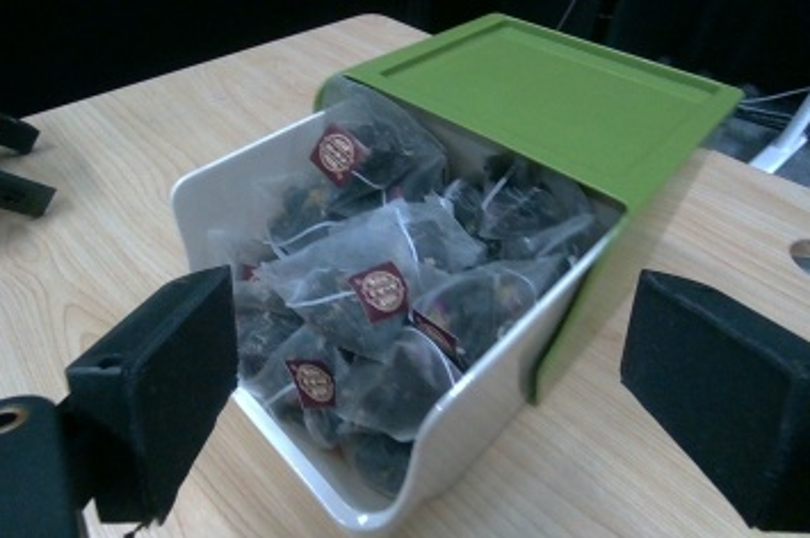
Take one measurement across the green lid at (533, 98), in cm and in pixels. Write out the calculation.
Physical size ≈ 13.6 cm
Edge pixels: (395, 52), (689, 150)
Size in the image = √((689 - 395)² + (150 - 52)²) = 310 px
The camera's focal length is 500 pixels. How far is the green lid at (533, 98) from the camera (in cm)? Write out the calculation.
Depth = focal length × physical size / size in the image = 500 × 13.6 / 310 = 21.9 cm
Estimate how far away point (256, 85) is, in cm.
49.4
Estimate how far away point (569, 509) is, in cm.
21.7
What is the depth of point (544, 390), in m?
0.23
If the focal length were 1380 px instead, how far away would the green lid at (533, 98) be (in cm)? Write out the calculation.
Depth = focal length × physical size / size in the image = 1380 × 13.6 / 310 = 60.5 cm
